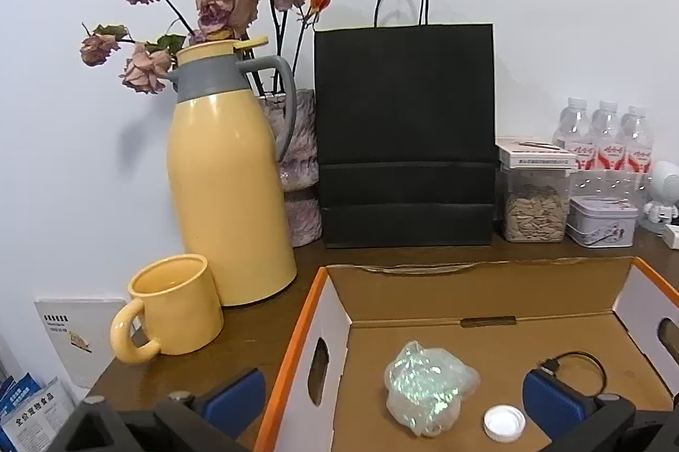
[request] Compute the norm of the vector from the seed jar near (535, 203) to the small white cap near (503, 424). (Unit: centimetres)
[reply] 37.6 cm
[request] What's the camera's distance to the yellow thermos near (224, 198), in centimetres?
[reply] 39.6 cm
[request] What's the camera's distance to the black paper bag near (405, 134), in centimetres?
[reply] 52.0 cm
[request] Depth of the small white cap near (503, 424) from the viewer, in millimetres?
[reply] 266 mm
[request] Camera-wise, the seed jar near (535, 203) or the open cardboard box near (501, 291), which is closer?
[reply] the open cardboard box
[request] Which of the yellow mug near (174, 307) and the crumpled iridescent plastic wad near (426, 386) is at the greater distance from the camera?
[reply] the yellow mug
